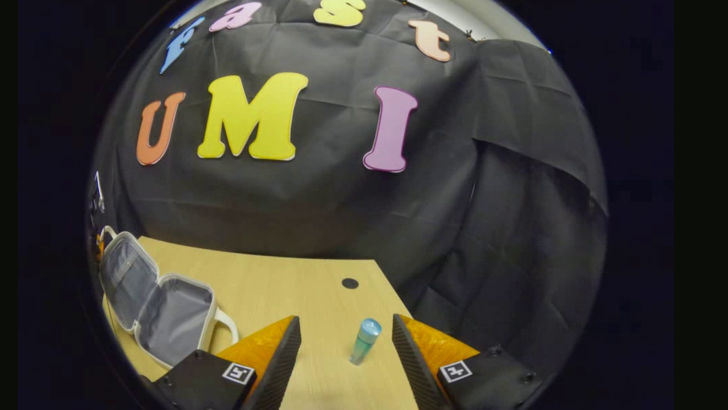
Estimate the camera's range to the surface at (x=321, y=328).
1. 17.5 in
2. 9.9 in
1
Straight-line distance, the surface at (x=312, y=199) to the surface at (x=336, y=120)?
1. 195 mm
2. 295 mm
2
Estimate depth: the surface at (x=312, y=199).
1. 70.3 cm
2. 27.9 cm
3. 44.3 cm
1
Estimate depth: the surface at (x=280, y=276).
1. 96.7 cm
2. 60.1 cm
2
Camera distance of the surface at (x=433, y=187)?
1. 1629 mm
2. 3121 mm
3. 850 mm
3
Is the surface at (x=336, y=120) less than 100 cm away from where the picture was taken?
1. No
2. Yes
2
